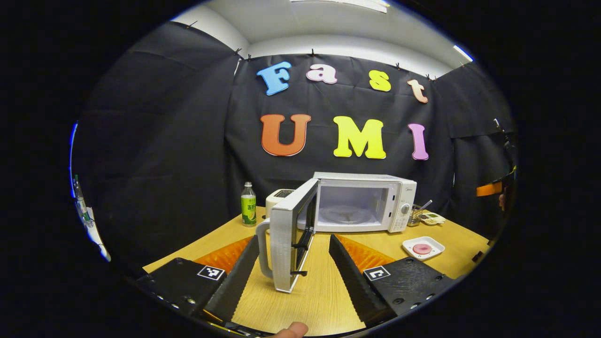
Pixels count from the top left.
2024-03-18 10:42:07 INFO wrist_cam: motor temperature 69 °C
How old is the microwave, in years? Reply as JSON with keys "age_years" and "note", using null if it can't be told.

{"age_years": null, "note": "The photo doesn't show how old the microwave is."}

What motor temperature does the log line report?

69 °C

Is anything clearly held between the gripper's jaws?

No, nothing clearly gripped

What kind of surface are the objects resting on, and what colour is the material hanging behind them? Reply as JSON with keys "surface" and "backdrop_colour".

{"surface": "light wooden table", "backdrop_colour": "black"}

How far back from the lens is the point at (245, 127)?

852mm

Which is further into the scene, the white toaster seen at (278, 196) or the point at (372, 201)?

the point at (372, 201)

